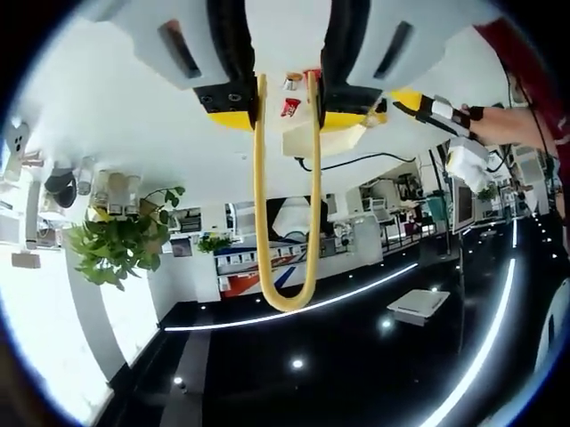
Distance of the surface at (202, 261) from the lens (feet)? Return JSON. {"estimate_ft": 14.5}
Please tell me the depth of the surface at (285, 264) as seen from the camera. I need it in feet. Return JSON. {"estimate_ft": 17.2}
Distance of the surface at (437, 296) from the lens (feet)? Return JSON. {"estimate_ft": 7.4}
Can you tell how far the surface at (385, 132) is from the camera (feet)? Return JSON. {"estimate_ft": 1.5}
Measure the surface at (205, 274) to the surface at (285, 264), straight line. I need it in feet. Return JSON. {"estimate_ft": 7.4}
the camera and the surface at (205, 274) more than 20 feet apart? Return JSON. {"estimate": false}
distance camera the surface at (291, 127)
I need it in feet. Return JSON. {"estimate_ft": 1.2}
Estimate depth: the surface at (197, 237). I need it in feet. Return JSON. {"estimate_ft": 9.3}
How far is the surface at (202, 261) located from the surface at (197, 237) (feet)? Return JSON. {"estimate_ft": 6.3}
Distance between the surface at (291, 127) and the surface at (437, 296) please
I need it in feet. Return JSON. {"estimate_ft": 11.9}
